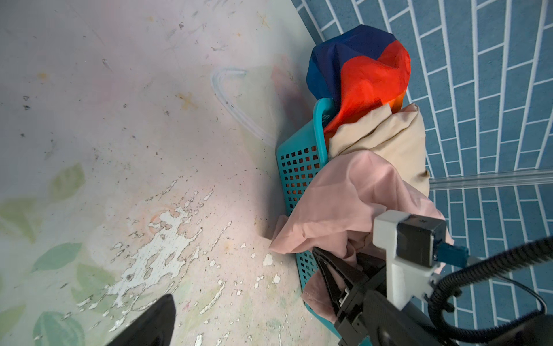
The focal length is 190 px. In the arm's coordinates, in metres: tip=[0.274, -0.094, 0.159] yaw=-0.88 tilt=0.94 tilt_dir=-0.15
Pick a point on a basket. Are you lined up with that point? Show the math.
Basket: pixel (296, 167)
Going straight down, the gripper lands at: (160, 253)
Offset right in the image: about 0.163 m
Offset up in the image: about 0.099 m
Image right, in the arm's axes = (cos(yaw), sin(yaw)) = (cos(-0.88), sin(-0.88)) = (0.637, -0.771)
Image up, in the arm's axes = (-sin(yaw), cos(yaw)) = (0.771, 0.637)
Move = offset right * image right + offset up * image up = 0.163 * (0.637, -0.771) + 0.099 * (0.771, 0.637) = (0.180, -0.063) m
New position = tip + move = (0.274, -0.094) + (0.180, -0.063) = (0.454, -0.157) m
Length of the move = sqrt(0.180^2 + (-0.063)^2) = 0.191 m
Lined up (within 0.02 m)? 0.191 >= 0.02, so no
